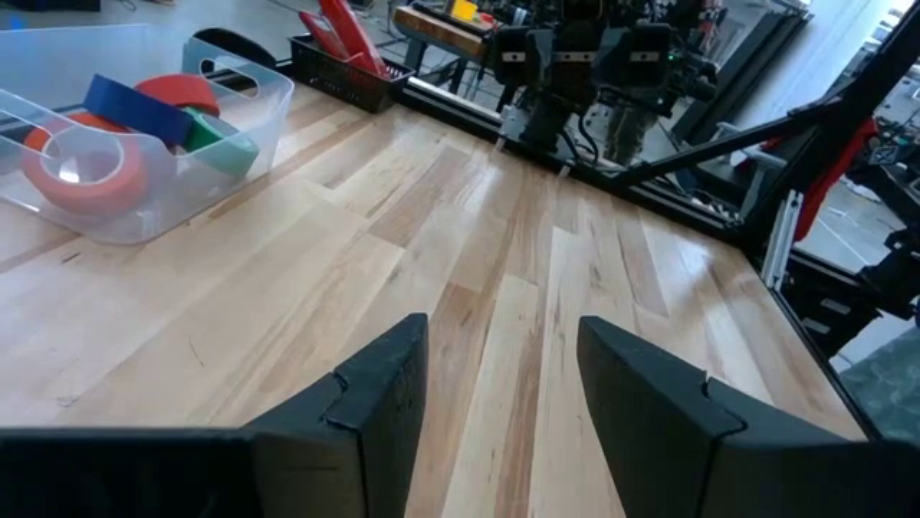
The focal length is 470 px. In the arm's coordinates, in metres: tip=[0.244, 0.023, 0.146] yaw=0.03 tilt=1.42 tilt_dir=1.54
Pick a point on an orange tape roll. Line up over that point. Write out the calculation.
Orange tape roll: at (104, 196)
Where the gripper would land: below the picture
Offset right in the picture ≈ -0.203 m
Offset up in the picture ≈ 0.176 m
Picture right, in the arm's axes = (cos(yaw), sin(yaw)) = (cos(0.03), sin(0.03)) = (1.000, 0.030)
Picture up, in the arm's axes = (-sin(yaw), cos(yaw)) = (-0.030, 1.000)
Move = offset right × picture right + offset up × picture up = -0.203 × (1.000, 0.030) + 0.176 × (-0.030, 1.000) = (-0.208, 0.170) m
Target = tip + move = (0.244, 0.023) + (-0.208, 0.170) = (0.036, 0.193) m
Distance to move = √((-0.208)² + 0.170²) = 0.269 m
Lined up before moving (within 0.02 m)? 0.269 ≥ 0.02, so no
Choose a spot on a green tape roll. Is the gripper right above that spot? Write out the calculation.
Green tape roll: at (232, 156)
Where the gripper would land: below the picture
Offset right in the picture ≈ -0.165 m
Offset up in the picture ≈ 0.262 m
Picture right, in the arm's axes = (cos(yaw), sin(yaw)) = (cos(0.03), sin(0.03)) = (1.000, 0.030)
Picture up, in the arm's axes = (-sin(yaw), cos(yaw)) = (-0.030, 1.000)
Move = offset right × picture right + offset up × picture up = -0.165 × (1.000, 0.030) + 0.262 × (-0.030, 1.000) = (-0.173, 0.257) m
Target = tip + move = (0.244, 0.023) + (-0.173, 0.257) = (0.071, 0.280) m
Distance to move = √((-0.173)² + 0.257²) = 0.310 m
Lined up (within 0.02 m)? 0.310 ≥ 0.02, so no
